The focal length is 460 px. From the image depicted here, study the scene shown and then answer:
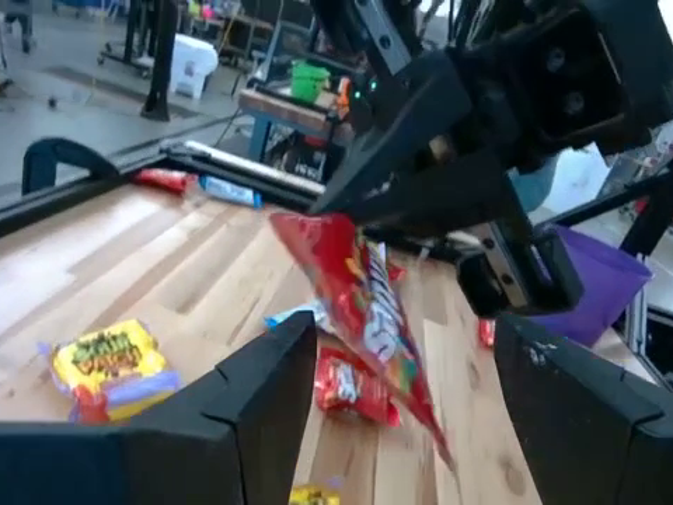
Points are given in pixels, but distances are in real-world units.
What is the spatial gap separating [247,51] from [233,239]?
5248mm

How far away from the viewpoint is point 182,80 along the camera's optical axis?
16.664ft

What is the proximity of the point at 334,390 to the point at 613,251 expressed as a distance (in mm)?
488

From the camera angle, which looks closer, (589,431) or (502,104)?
(589,431)

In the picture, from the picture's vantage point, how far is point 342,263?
0.134 meters

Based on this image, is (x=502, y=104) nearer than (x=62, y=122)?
Yes

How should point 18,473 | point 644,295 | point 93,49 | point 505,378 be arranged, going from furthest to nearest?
point 93,49, point 644,295, point 505,378, point 18,473

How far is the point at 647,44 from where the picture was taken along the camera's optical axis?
0.156m

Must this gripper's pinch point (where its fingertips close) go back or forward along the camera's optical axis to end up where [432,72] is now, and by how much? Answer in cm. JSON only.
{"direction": "forward", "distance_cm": 6.4}

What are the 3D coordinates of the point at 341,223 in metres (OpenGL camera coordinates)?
(0.002, 0.009, -0.146)

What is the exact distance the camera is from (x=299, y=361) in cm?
8.6

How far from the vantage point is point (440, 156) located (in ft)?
0.646

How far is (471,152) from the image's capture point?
0.641 ft

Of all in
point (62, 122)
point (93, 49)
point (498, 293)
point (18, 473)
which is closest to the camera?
point (18, 473)

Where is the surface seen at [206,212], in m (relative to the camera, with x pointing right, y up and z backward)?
(-0.169, 0.052, -0.609)

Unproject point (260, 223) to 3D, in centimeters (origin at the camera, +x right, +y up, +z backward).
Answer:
(-10.3, 3.9, -62.7)

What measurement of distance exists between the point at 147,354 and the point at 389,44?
0.830 ft

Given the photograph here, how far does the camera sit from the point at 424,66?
175mm

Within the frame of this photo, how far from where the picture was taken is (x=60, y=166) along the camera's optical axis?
57.5 centimetres

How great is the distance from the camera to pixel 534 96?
0.607ft

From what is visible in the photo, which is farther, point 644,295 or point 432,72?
point 644,295

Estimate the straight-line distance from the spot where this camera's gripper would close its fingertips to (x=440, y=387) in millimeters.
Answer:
330

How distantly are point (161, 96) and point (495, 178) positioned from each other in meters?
4.875

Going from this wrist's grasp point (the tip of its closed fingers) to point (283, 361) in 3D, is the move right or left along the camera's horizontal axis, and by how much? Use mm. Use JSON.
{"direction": "left", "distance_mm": 27}

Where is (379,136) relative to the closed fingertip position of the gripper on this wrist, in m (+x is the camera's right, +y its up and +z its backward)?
(0.001, 0.070, -0.088)

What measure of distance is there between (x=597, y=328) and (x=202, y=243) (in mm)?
510

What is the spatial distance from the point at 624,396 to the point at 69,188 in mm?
578
